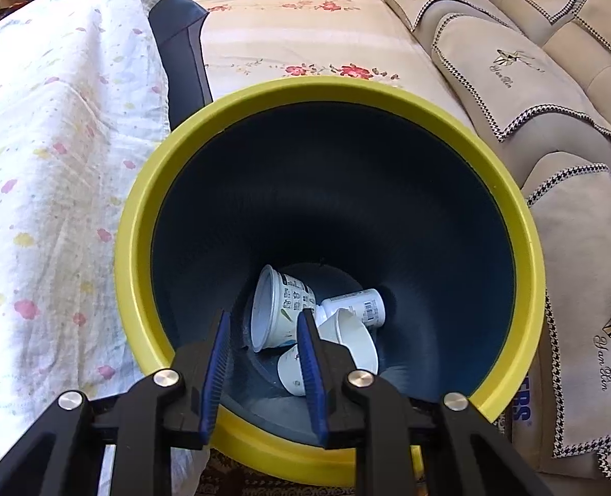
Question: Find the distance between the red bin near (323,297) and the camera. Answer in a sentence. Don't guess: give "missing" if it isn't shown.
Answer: missing

Question: Do you see a yellow-rimmed bin anywhere? True or false?
Answer: True

